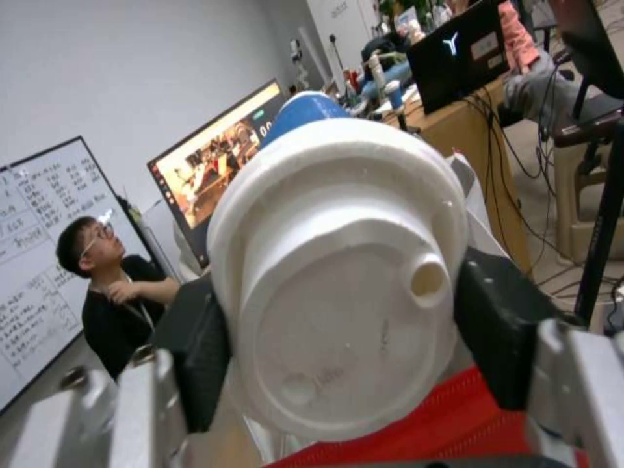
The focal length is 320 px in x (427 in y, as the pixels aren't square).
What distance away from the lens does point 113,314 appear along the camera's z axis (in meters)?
1.510

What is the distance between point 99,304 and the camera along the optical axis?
1.493m
